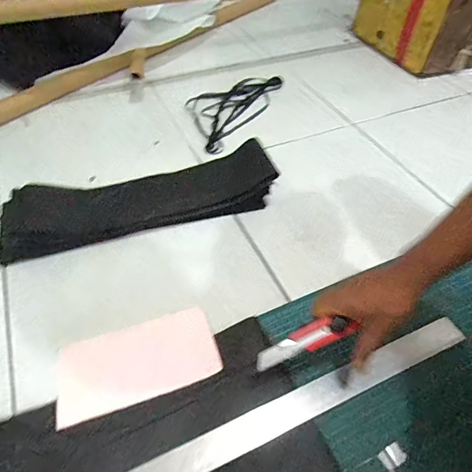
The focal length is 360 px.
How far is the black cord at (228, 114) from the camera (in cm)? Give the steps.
Endpoints: (195, 121), (283, 80)
Real span: about 24.7 cm
Span in the image = sqrt((283 - 195)^2 + (121 - 80)^2) = 97 px
Distance = focal length * real span / span in the image = 360 * 24.7 / 97 = 91.7 cm
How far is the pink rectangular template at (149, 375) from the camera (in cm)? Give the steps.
Endpoints: (57, 390), (214, 337)
Real span: about 22.7 cm
Span in the image = sqrt((214 - 57)^2 + (390 - 337)^2) = 166 px
Distance = focal length * real span / span in the image = 360 * 22.7 / 166 = 49.2 cm
